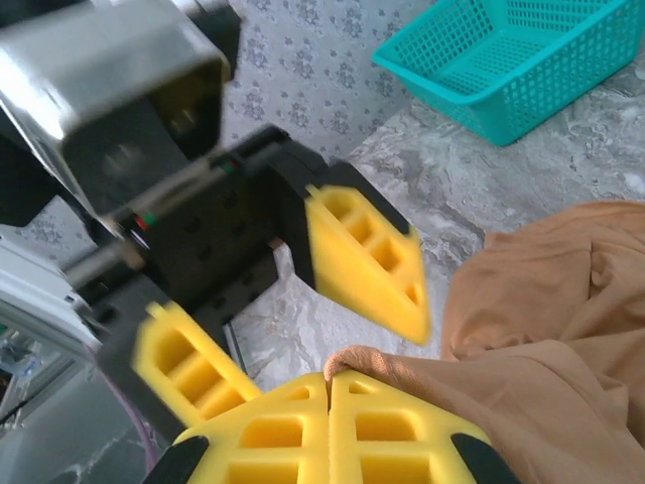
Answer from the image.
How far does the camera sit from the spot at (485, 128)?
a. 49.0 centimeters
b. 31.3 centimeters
a
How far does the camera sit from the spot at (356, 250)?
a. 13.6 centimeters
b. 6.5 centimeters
a
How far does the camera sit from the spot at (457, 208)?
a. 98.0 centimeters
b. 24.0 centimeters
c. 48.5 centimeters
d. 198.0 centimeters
c
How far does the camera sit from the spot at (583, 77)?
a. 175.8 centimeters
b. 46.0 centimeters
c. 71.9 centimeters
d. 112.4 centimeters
b
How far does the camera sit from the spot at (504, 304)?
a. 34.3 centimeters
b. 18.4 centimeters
a
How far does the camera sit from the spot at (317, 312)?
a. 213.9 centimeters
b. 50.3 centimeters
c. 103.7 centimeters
b
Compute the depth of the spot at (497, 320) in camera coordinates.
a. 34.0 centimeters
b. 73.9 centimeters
a
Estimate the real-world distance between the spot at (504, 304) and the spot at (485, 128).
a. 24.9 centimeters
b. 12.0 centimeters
a
